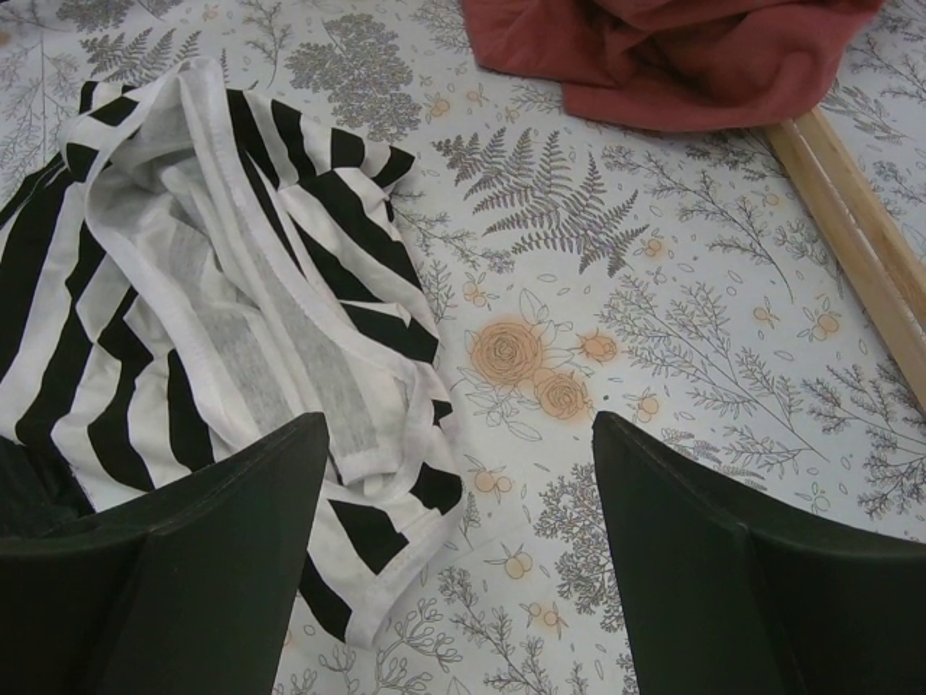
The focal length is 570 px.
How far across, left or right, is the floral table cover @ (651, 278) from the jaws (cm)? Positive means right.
12.1
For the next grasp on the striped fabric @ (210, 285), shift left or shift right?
left
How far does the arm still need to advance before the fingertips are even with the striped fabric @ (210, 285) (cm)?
13.8
